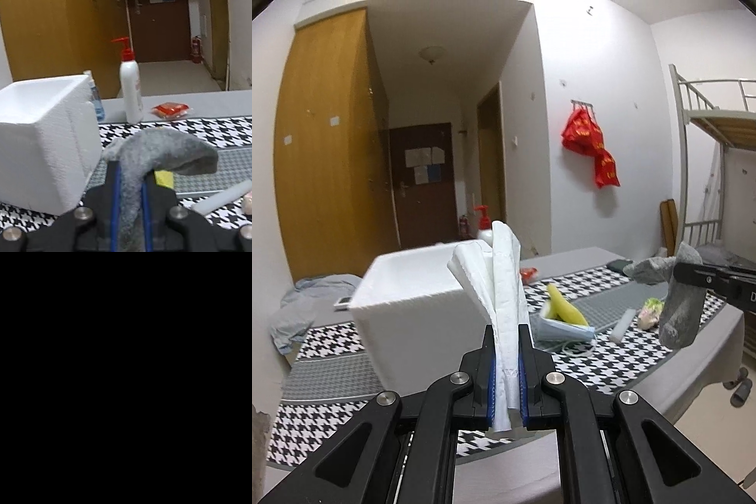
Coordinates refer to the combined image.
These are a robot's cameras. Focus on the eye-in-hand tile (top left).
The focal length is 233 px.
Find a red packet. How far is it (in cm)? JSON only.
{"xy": [171, 110], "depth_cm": 54.6}
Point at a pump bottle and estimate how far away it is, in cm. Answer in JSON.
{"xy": [131, 85], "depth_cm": 51.3}
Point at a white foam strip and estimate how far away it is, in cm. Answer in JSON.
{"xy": [224, 195], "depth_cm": 30.0}
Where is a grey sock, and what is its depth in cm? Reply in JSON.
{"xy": [159, 153], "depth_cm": 11.2}
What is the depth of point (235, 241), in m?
0.061
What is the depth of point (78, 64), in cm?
164.5
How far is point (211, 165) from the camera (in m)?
0.132
